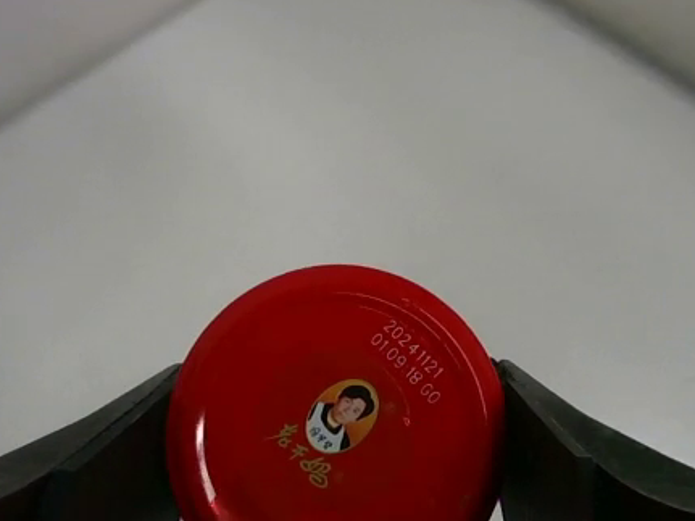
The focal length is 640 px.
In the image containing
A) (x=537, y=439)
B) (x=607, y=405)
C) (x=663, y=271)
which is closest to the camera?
(x=537, y=439)

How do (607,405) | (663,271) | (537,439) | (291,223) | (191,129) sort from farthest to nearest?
(191,129)
(291,223)
(663,271)
(607,405)
(537,439)

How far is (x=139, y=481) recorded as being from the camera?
109 mm

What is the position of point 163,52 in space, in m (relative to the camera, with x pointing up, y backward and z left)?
(0.201, -0.632, 0.178)

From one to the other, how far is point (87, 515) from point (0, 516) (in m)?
0.022

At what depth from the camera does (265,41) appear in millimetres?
624

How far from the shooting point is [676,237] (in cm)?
48.2

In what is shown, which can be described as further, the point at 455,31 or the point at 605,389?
the point at 455,31

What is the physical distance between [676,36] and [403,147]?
0.849ft

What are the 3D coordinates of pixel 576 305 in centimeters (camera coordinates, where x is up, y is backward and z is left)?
(-3.4, -46.6, -17.0)

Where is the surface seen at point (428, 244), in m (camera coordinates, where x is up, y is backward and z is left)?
(0.012, -0.503, -0.064)

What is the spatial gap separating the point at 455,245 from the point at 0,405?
0.366 m

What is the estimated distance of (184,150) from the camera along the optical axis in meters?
0.572

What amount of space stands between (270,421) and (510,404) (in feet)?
0.152

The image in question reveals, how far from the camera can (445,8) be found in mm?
618

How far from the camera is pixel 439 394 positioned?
0.116 metres

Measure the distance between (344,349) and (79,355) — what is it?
0.429 meters

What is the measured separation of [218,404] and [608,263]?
426mm

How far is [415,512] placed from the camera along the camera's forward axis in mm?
111

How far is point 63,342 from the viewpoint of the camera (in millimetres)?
497

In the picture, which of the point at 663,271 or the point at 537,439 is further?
the point at 663,271

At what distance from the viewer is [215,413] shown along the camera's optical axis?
4.53 inches

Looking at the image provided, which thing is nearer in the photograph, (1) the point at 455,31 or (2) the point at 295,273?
(2) the point at 295,273
